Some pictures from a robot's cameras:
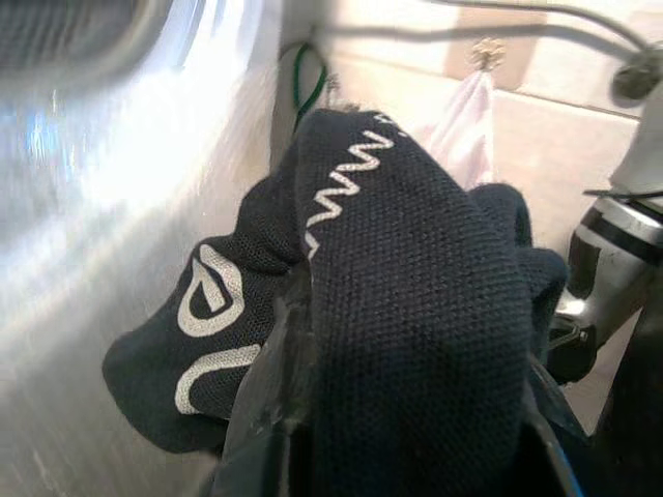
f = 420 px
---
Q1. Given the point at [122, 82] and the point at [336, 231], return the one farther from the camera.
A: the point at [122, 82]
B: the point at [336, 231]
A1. A

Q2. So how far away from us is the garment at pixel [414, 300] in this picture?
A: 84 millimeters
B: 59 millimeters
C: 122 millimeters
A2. B

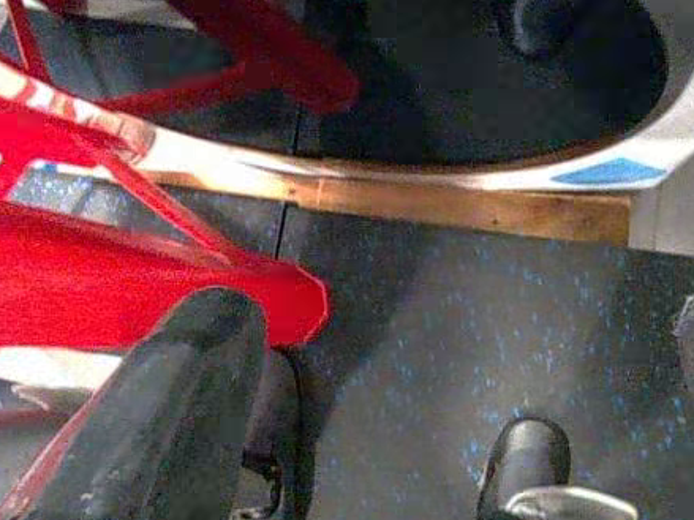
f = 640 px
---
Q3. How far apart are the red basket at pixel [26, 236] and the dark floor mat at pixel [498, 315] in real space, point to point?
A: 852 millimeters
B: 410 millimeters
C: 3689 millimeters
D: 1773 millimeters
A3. B

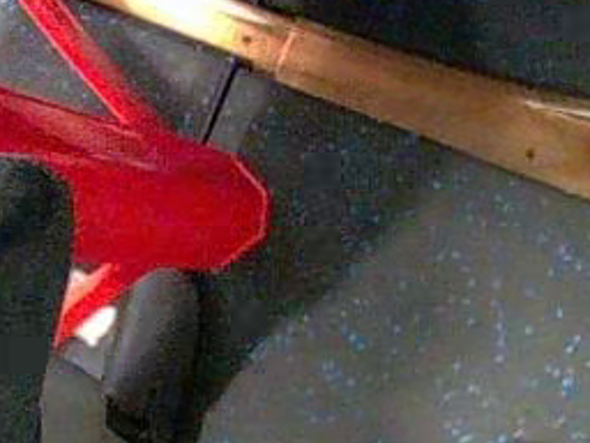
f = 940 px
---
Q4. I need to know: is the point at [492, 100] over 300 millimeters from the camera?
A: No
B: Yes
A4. B

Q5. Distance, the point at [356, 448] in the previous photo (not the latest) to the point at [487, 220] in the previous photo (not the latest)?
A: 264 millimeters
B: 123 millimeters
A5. A

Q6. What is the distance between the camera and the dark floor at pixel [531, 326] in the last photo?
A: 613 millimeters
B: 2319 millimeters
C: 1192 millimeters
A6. A

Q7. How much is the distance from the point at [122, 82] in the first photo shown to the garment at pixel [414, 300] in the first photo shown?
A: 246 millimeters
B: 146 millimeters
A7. A

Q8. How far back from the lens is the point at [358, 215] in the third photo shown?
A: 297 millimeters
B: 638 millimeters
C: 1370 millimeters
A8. B

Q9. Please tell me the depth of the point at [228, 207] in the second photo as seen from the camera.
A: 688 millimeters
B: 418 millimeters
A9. A

